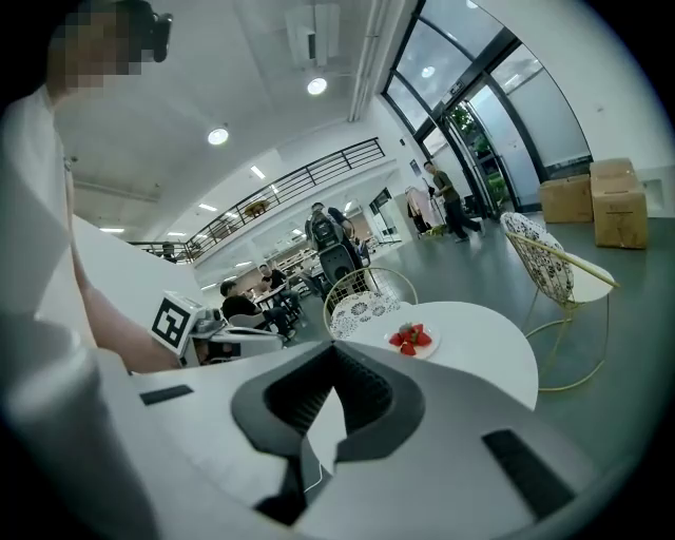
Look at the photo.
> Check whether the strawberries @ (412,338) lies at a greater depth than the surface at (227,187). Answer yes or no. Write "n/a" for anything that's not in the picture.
No
